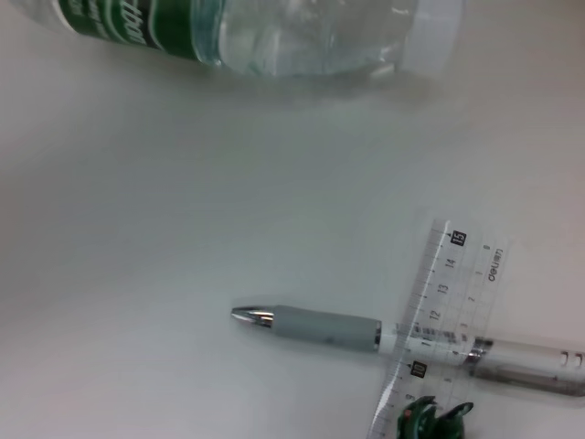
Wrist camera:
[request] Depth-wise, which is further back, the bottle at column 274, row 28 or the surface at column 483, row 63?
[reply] That's the surface at column 483, row 63.
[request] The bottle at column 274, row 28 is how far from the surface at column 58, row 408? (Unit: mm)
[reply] roughly 163 mm
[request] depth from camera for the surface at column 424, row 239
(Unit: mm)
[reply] The surface at column 424, row 239 sits about 223 mm away.
